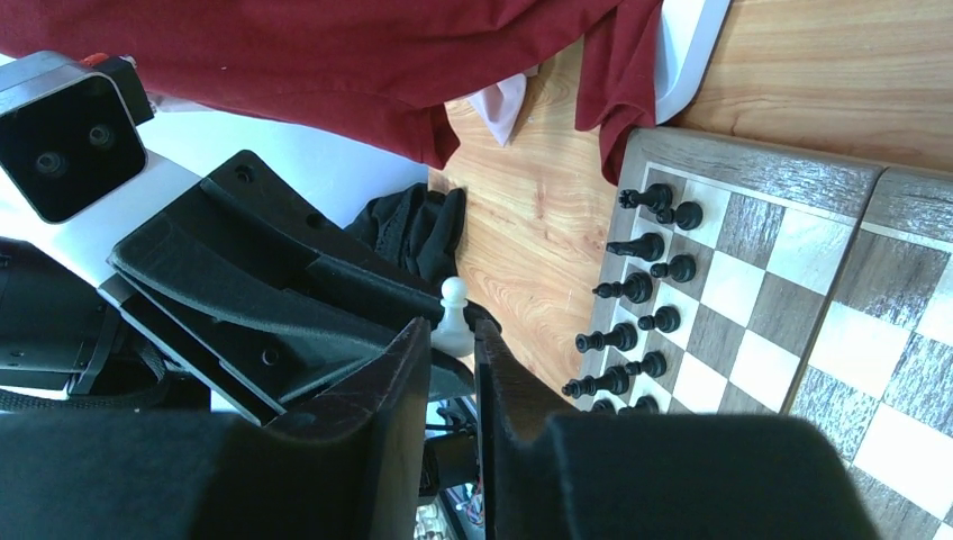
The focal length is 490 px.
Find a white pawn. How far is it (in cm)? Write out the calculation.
Pixel: (451, 338)
Endpoints: (453, 277), (453, 356)
Span in pixels = 356 − 277 = 79 px
True span ≈ 2.5 cm
Distance = focal length × true span / span in pixels = 490 × 2.5 / 79 = 15.5 cm
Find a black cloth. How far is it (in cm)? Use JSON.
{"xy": [408, 224], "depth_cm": 67.4}
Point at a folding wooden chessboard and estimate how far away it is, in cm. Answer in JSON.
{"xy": [811, 338], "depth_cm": 20.8}
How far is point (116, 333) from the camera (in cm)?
21.6
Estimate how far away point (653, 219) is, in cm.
28.9
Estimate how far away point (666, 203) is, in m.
0.275
